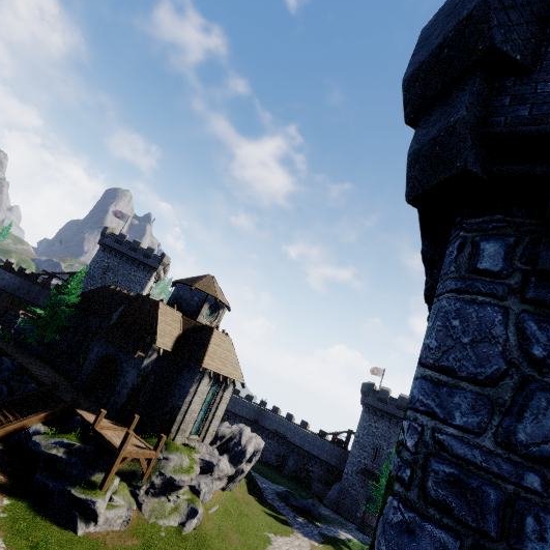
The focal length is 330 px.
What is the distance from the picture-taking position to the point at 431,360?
130 inches

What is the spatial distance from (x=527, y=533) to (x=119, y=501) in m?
23.3

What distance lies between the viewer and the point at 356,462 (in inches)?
1892

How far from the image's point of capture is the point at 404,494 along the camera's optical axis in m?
2.95

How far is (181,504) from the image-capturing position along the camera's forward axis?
22506 mm

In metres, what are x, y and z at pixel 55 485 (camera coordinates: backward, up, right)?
(-17.95, -11.41, -12.02)

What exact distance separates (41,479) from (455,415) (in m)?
22.8

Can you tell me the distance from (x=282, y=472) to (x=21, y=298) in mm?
48377

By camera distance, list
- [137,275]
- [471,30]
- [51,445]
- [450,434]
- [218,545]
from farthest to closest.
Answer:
1. [137,275]
2. [218,545]
3. [51,445]
4. [471,30]
5. [450,434]

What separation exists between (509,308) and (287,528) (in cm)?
3718

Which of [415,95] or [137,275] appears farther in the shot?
[137,275]

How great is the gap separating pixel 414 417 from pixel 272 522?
1407 inches

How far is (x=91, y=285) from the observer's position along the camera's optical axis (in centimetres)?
5138

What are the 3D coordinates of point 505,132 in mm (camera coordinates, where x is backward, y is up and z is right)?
(-3321, 1409, 2247)

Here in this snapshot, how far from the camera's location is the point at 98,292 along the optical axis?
37155 mm

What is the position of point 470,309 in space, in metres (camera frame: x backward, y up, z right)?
(-3.29, -0.31, 1.85)

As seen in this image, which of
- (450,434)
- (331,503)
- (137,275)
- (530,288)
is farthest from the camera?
(137,275)

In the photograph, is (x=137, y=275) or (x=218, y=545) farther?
(x=137, y=275)

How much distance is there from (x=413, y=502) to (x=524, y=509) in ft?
2.44

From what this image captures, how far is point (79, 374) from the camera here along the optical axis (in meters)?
27.1

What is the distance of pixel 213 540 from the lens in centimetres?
2308

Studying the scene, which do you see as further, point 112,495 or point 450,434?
point 112,495

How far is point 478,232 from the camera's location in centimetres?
361
